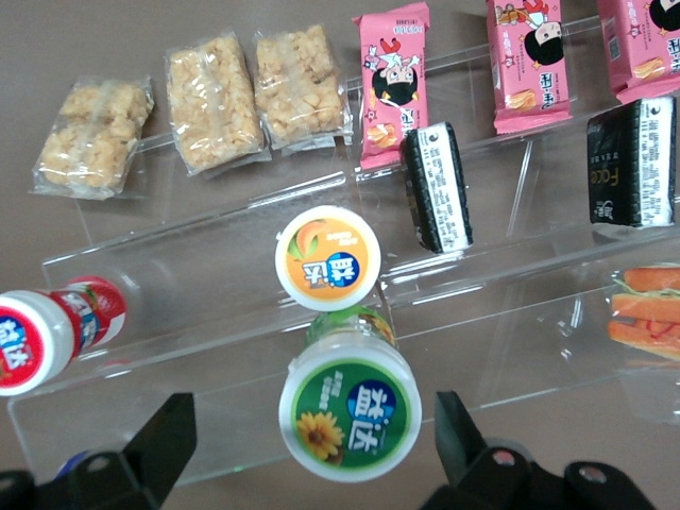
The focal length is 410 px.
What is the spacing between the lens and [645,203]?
0.771 feet

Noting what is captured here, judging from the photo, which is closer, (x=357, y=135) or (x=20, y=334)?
(x=20, y=334)

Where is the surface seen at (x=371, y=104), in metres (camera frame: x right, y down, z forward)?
(0.020, -0.113, 0.304)

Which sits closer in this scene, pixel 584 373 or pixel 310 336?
pixel 310 336

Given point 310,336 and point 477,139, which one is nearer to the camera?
point 310,336

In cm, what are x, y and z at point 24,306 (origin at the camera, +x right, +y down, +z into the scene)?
(-16.8, 2.7, 21.3)

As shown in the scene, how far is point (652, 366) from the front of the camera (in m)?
0.214

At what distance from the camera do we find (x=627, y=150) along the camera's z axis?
238 mm

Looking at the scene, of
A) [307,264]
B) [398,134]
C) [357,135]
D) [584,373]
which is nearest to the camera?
[307,264]

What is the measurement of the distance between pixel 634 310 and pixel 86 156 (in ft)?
1.274

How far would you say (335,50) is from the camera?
36.4cm

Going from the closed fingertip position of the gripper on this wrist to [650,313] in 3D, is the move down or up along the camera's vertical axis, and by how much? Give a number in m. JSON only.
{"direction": "up", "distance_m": 0.023}

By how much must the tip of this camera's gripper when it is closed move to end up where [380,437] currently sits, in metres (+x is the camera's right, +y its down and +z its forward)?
(0.023, 0.016, 0.000)

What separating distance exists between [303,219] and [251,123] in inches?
5.77

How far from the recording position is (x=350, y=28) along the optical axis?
0.362 meters

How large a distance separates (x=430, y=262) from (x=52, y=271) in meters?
0.354

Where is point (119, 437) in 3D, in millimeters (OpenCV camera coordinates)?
(-210, 169, 377)

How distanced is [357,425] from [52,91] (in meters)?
0.404

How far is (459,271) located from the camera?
37.9 cm

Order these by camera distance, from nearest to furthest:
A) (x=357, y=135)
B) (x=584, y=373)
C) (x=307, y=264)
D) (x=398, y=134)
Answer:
(x=307, y=264)
(x=398, y=134)
(x=357, y=135)
(x=584, y=373)

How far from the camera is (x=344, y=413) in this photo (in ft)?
0.505

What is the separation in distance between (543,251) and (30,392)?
0.399 m

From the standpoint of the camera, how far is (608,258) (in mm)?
236

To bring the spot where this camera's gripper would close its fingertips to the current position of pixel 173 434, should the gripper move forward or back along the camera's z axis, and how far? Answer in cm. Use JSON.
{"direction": "back", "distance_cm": 3.4}

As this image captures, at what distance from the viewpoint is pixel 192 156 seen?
1.072 feet

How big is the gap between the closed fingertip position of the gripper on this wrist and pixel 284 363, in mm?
245

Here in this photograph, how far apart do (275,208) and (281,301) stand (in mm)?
86
